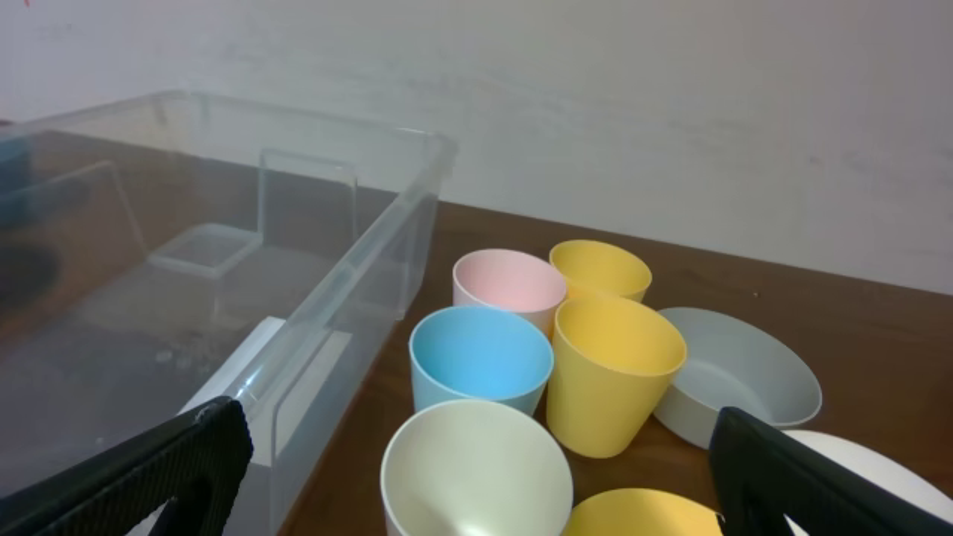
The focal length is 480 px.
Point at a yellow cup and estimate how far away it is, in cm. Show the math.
Position in the image: (617, 341)
Endpoints: (608, 456), (624, 300)
Apparent size = sqrt((624 - 608)**2 + (456 - 300)**2) = 157 px
Actual size ~ 9.8 cm
Depth = focal length * actual size / apparent size = 480 * 9.8 / 157 = 30.0 cm
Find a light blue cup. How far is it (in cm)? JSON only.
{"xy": [481, 350], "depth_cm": 29.6}
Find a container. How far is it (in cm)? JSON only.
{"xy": [227, 230], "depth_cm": 48.1}
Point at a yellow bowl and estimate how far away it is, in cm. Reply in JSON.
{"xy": [633, 512], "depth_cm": 23.1}
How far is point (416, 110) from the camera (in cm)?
57.7
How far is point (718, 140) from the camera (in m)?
0.533
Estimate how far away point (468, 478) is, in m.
0.239
